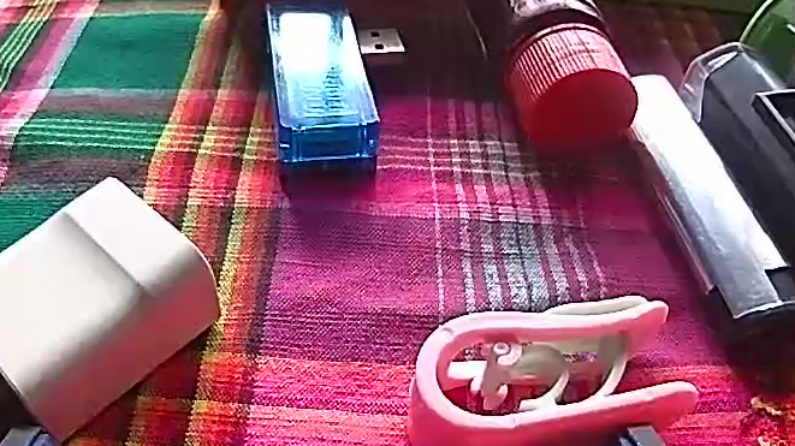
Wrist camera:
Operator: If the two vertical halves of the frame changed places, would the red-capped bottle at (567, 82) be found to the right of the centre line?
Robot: no
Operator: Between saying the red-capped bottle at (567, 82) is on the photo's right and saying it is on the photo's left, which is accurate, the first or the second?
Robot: the first
